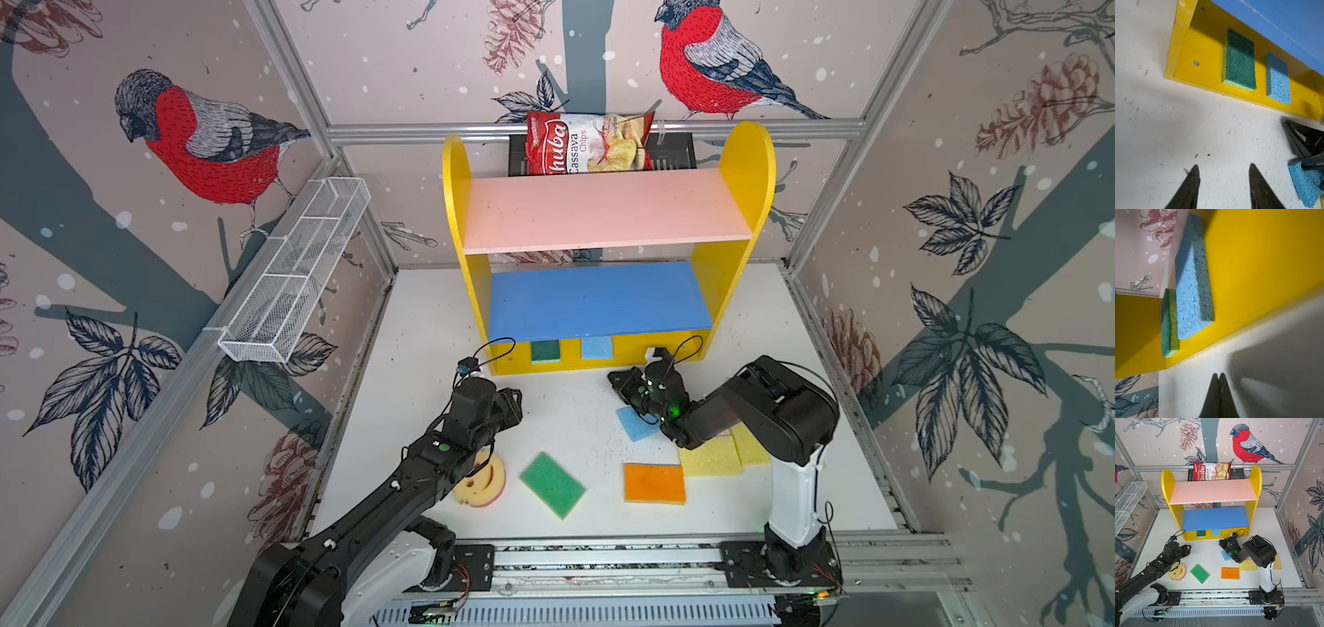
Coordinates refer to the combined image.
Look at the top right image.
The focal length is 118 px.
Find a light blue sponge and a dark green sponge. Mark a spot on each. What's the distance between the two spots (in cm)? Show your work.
Light blue sponge: at (1278, 79), depth ≈ 29.7 cm
Dark green sponge: at (1239, 59), depth ≈ 23.5 cm
Gap across the image ≈ 10.9 cm
Depth gap = 29.7 − 23.5 = 6.2 cm
Total distance = √(gap across the image² + depth gap²) = √(10.9² + 6.2²) = 12.5 cm
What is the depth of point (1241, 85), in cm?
22.8
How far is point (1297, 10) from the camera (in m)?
0.141
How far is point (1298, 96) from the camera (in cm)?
35.1
